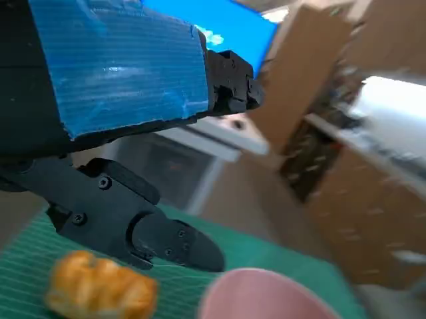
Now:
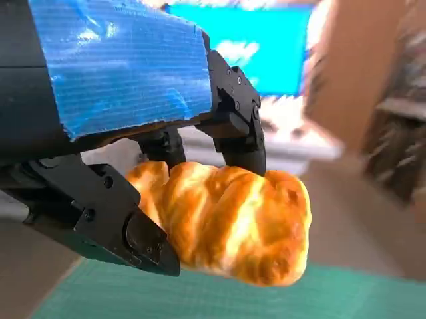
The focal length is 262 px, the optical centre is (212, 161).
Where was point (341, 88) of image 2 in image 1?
[280, 91]
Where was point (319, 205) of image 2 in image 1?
[236, 189]
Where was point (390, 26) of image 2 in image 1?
[331, 52]
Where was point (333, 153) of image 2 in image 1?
[260, 150]
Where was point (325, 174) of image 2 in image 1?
[247, 164]
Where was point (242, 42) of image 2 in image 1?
[212, 30]
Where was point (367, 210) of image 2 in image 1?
[273, 201]
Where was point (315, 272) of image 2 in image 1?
[232, 236]
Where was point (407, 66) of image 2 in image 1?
[333, 90]
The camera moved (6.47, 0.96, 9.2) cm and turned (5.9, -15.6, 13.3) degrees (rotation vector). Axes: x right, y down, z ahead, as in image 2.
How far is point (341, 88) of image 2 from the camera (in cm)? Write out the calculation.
In image 1: (280, 91)
Lens distortion: small
Without the rotation = (280, 91) rotated by (-5.9, 15.6, -13.3) degrees = (343, 90)
Disparity in x = 343 - 341 = 2 px, too small to triangulate
Estimated depth ~ 308.1 cm
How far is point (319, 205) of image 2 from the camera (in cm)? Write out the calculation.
In image 1: (236, 189)
Lens distortion: small
Without the rotation = (236, 189) rotated by (-5.9, 15.6, -13.3) degrees = (322, 204)
Disparity in x = 322 - 319 = 3 px, too small to triangulate
Estimated depth ~ 200.7 cm
